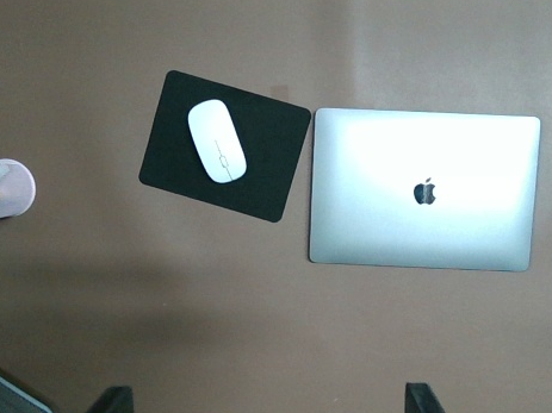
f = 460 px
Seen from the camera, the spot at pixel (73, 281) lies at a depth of 0.672 meters.
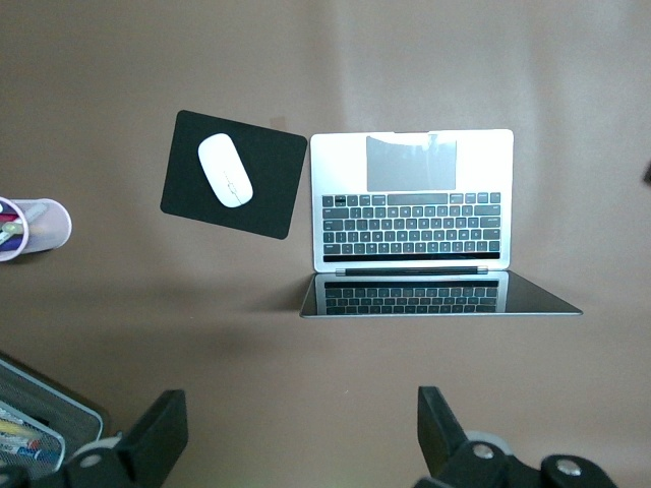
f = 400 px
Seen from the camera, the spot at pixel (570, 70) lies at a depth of 0.576 meters.
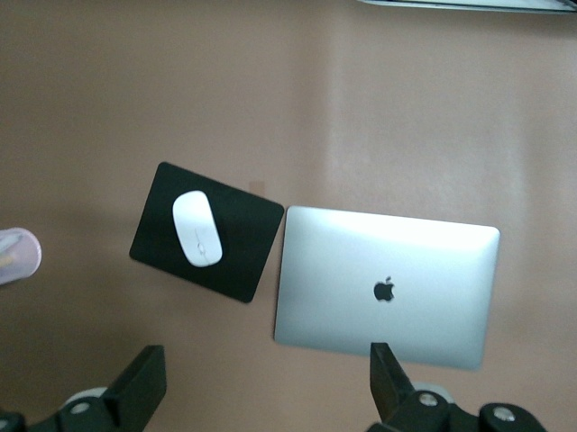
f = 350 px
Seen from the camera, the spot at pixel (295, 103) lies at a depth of 0.511 meters.
